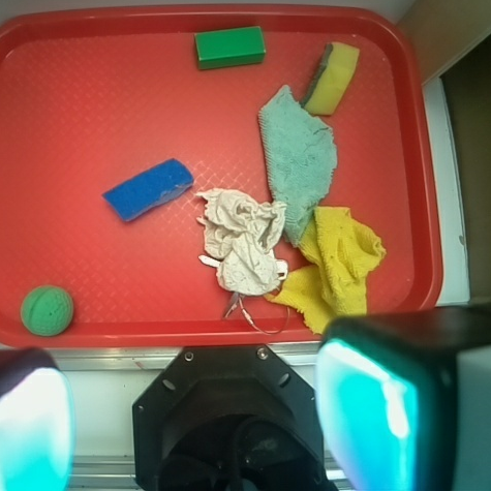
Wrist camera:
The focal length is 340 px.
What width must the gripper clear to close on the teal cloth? Close to 0.061 meters.
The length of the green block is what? Roughly 0.061 meters at its longest.
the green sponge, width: I'd estimate 0.025 meters.
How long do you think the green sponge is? I'd guess 0.062 meters.
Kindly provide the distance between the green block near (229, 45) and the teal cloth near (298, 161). I'd say 0.120 meters.
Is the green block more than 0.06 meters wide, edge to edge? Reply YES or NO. NO
